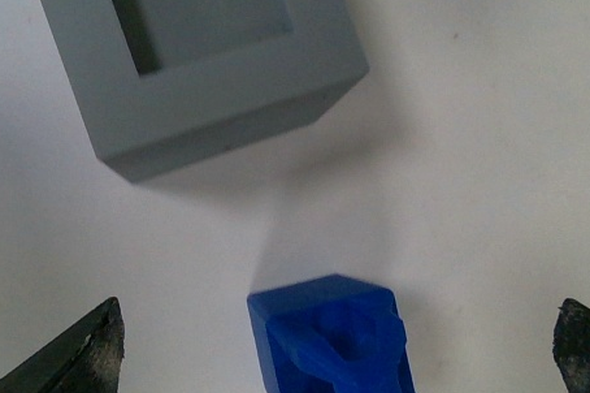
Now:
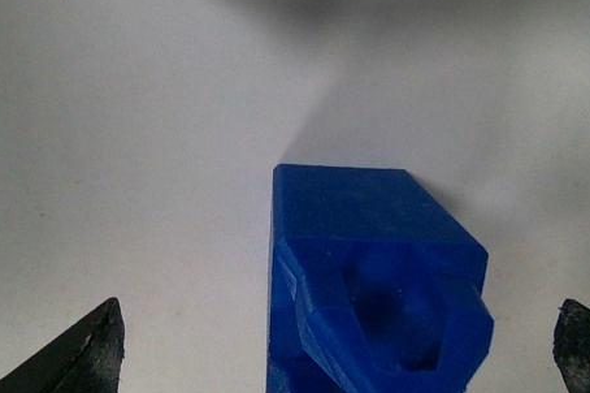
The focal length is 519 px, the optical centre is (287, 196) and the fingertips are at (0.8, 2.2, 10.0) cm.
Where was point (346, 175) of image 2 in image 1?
[297, 285]
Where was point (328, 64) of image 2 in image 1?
[263, 218]
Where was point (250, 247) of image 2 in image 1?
[244, 363]
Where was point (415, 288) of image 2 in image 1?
[358, 327]
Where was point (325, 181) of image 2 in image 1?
[284, 291]
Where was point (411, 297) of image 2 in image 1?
[358, 334]
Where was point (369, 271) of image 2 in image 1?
[327, 323]
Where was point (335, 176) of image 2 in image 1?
[290, 287]
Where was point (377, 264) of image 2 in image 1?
[330, 318]
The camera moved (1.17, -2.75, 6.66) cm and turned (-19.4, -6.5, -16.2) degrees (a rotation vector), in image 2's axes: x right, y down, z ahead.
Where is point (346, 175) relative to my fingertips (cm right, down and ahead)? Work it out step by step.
Match in image 1: (297, 285)
Lens distortion: small
Corrected for the turn = (297, 285) rotated by (19.4, 6.5, 16.2) degrees = (356, 117)
Disparity in y = 117 − 175 = -58 px
Pixels from centre = 117 − 196 = -79 px
Depth = (focal length × move down − pixels from centre × move ahead) / disparity = (519 × (-2.75) − (-79) × 6.66) / (-58) = (-1427.25 − (-526.14)) / (-58) = -901.11 / (-58) = 15.5 cm
Right of the camera = (x − centre x) × depth / focal length = (346 − 287) × 15.5 / 519 = 1.8 cm
Down from the camera = (y − centre y) × depth / focal length = (175 − 196) × 15.5 / 519 = -0.6 cm
From the fingertips = (right, down, depth) − fingertips = (1.8, -0.6, 15.5) − (0.8, 2.2, 10.0) = (1.0, -2.8, 5.5) cm
Between the fingers? no
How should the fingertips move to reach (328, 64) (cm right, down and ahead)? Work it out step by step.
Match in image 1: (263, 218)
Lens distortion: small
Corrected for the turn = (263, 218) rotated by (19.4, 6.5, 16.2) degrees = (342, 40)
Disparity in y = 40 − 64 = -24 px
Pixels from centre = 40 − 196 = -156 px
Depth = (focal length × move down − pixels from centre × move ahead) / disparity = (519 × (-2.75) − (-156) × 6.66) / (-24) = (-1427.25 − (-1038.96)) / (-24) = -388.29 / (-24) = 16.2 cm
Right of the camera = (x − centre x) × depth / focal length = (328 − 287) × 16.2 / 519 = 1.3 cm
Down from the camera = (y − centre y) × depth / focal length = (64 − 196) × 16.2 / 519 = -4.1 cm
From the fingertips = (right, down, depth) − fingertips = (1.3, -4.1, 16.2) − (0.8, 2.2, 10.0) = (0.5, -6.3, 6.2) cm
Between the fingers? no
